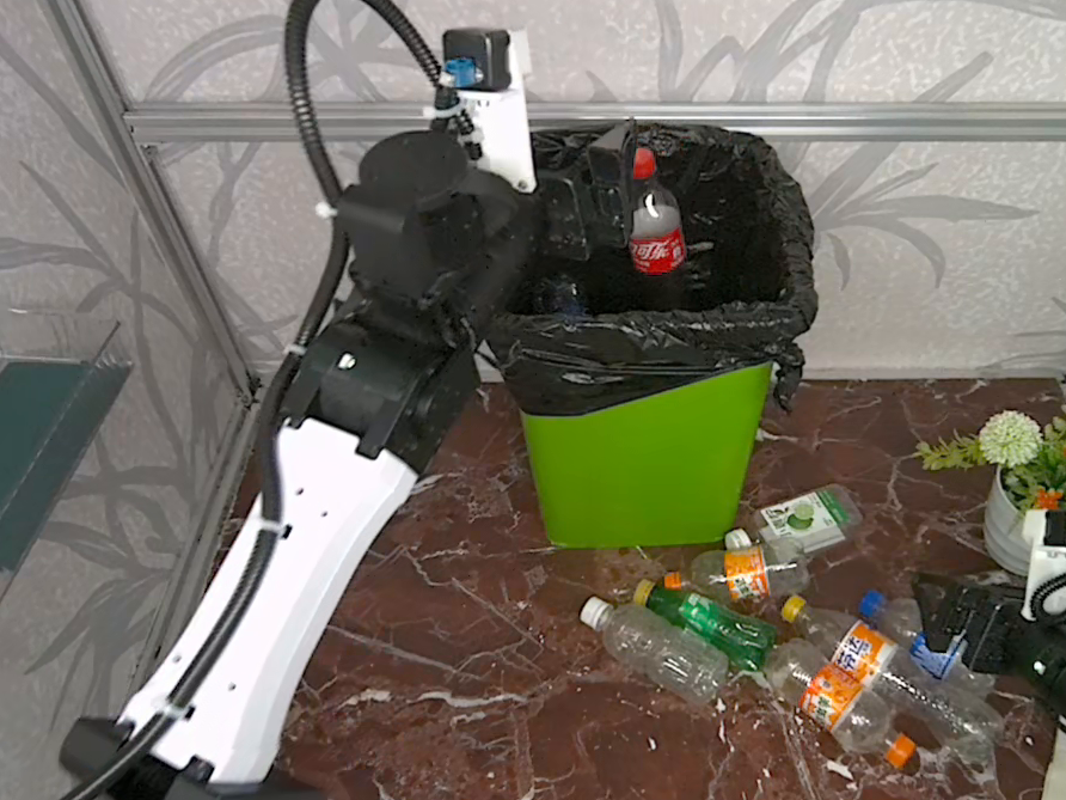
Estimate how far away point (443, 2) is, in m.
0.897
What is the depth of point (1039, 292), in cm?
119.0
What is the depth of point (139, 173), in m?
0.992
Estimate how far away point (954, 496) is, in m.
1.112
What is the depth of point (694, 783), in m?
0.881
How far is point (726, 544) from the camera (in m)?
1.044
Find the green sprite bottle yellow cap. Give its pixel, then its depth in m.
(745, 639), 0.916 m
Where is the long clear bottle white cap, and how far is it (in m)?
(643, 639), 0.921 m
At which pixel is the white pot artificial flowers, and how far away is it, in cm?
(1063, 465), 95.8 cm
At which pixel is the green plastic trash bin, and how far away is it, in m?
(666, 463), 0.945 m
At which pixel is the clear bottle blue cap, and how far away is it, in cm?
(902, 666), 91.5 cm
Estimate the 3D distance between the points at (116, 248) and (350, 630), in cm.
50.7
